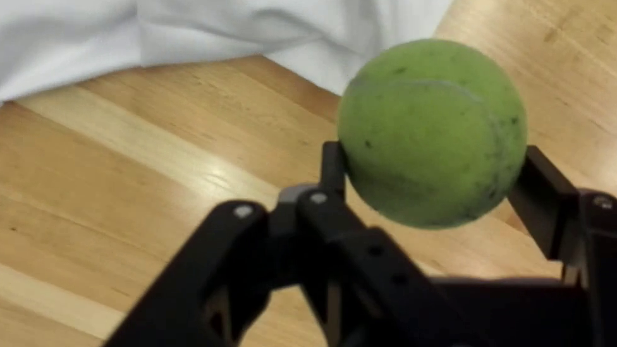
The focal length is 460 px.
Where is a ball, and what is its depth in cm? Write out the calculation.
Location: (432, 134)
Opposite edges: (408, 42), (461, 225)
Size in the image = sqrt((461 - 408)^2 + (225 - 42)^2) = 191 px
Physical size: about 6.4 cm
Distance from the camera = focal length * physical size / size in the image = 460 * 6.4 / 191 = 15.4 cm
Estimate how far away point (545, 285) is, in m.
0.10
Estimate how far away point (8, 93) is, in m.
0.23
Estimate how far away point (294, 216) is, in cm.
12.0
